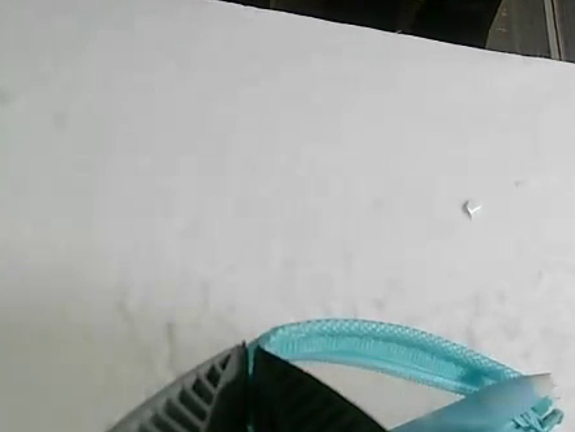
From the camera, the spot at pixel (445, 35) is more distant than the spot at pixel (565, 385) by 89 cm.
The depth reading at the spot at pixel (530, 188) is 47 cm.
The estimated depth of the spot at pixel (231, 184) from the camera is 45 cm.
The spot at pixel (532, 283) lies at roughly 43 cm from the camera.
